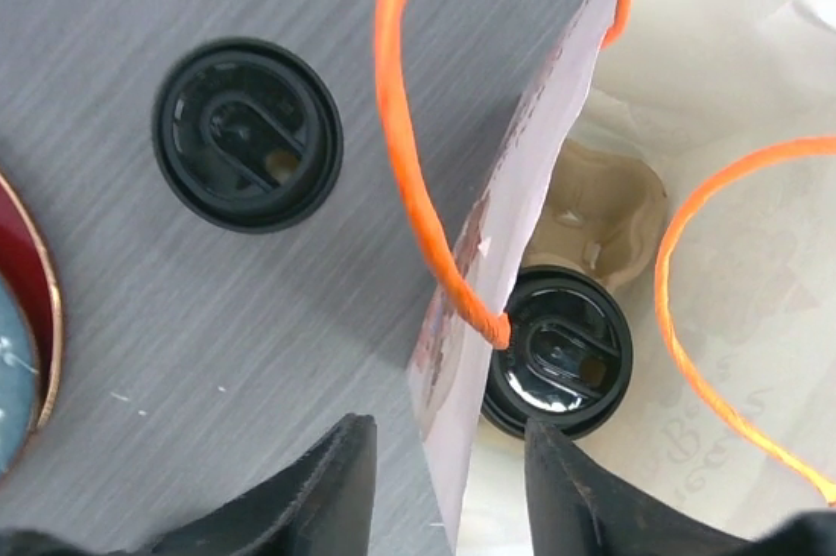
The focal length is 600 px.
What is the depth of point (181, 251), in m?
0.390
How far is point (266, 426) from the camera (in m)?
0.415
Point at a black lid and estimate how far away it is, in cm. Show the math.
Location: (245, 117)
Endpoints: (247, 40), (247, 231)
Span in the image = 231 − 40 = 191 px
True span ≈ 8.7 cm
Depth = focal length × true span ÷ span in the image = 600 × 8.7 ÷ 191 = 27.3 cm
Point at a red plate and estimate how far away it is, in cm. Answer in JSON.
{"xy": [9, 242], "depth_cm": 36.5}
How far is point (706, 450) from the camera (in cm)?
25.6
